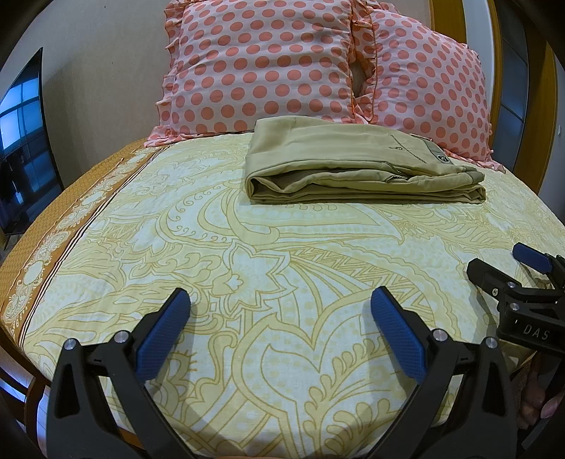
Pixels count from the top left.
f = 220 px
[request] Less than 20 centimeters between the lens and the point at column 430, row 107? Write 1 for yes and 0 for no.
[reply] 0
[request] how far between the point at column 426, row 286 and the point at column 369, row 77
I need it in cm. Use a full sentence.
[reply] The distance separating the point at column 426, row 286 and the point at column 369, row 77 is roughly 54.8 centimeters.
[request] How far does the point at column 179, row 257 lie from the point of view of this shot, in cm? Use a full sentence.
[reply] The point at column 179, row 257 has a depth from the camera of 14.3 centimeters.
[request] Give me the range from the camera to the point at column 369, row 77. I need it in cm. Use a full sentence.
[reply] From where the picture was taken, the point at column 369, row 77 is about 42.6 centimeters away.
[request] Say how far the point at column 179, row 257 is from the point at column 279, row 343. I need it in cm. Use a full sentence.
[reply] The estimated distance from the point at column 279, row 343 to the point at column 179, row 257 is 9.2 centimeters.
[request] Can you tell if the point at column 426, row 286 is closer to the camera than the point at column 392, row 254? Write 1 for yes and 0 for no.
[reply] 1
